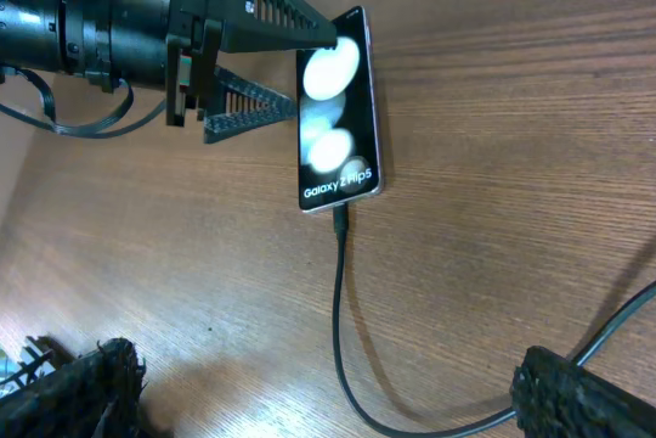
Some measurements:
Question: Lateral shift needed to align the end effector with the phone at x=339, y=147, in mm? Format: JSON Use signs: + is right.
Answer: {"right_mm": 4}

Question: Would moving the gripper 110mm in its pointing direction leave it still before the phone at x=339, y=147? Format: JSON
Answer: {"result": true}

